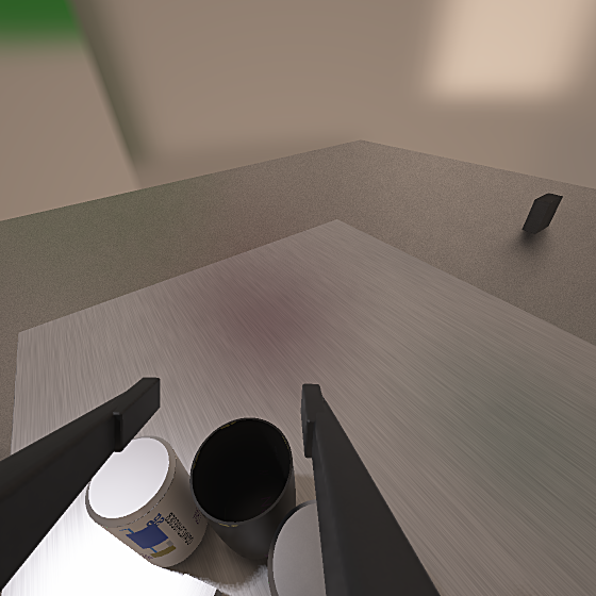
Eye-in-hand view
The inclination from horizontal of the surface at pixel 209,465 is 89°.
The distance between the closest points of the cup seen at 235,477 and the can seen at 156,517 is 10 mm.
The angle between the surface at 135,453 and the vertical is 90°.
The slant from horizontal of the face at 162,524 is 90°.
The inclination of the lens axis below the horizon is 38°.
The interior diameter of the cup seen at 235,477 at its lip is 79 mm.
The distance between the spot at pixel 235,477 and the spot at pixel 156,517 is 110 mm.
